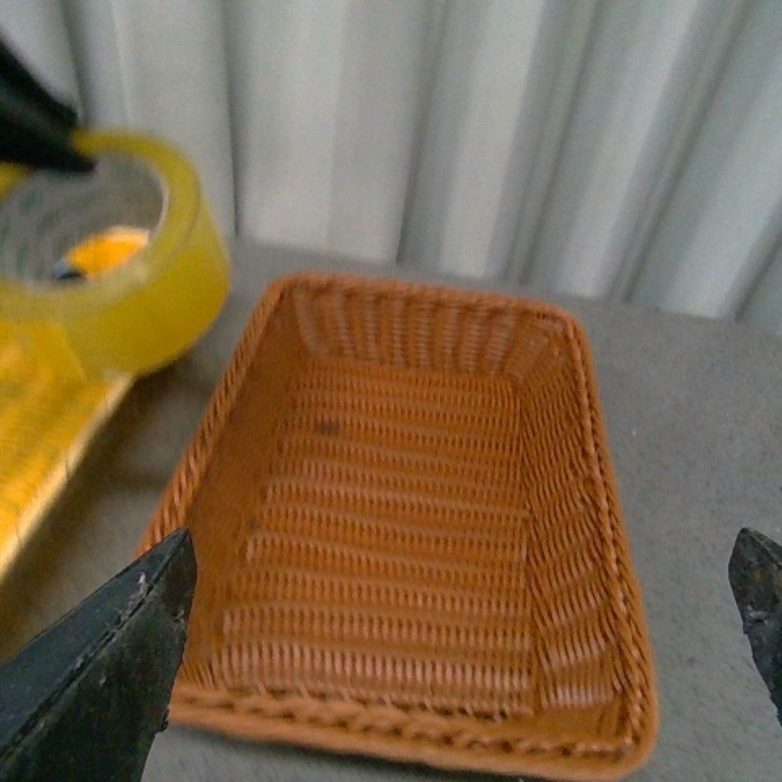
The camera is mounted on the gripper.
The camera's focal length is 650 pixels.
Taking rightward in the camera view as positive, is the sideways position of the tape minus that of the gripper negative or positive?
Negative
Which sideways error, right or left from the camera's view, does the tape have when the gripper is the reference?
Left
